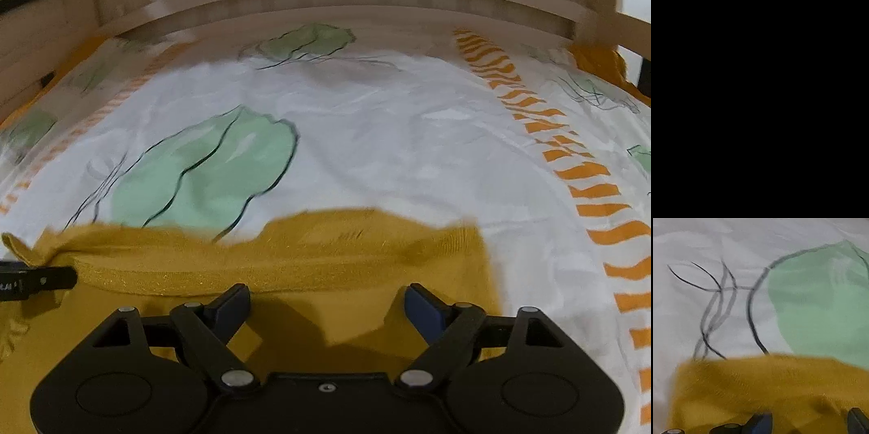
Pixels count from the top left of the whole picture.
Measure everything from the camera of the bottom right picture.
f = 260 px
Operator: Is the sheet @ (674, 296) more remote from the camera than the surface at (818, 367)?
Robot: Yes
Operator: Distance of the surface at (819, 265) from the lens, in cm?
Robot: 28.8 centimeters
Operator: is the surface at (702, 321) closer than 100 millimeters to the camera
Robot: No
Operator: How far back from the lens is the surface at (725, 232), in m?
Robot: 0.356 meters
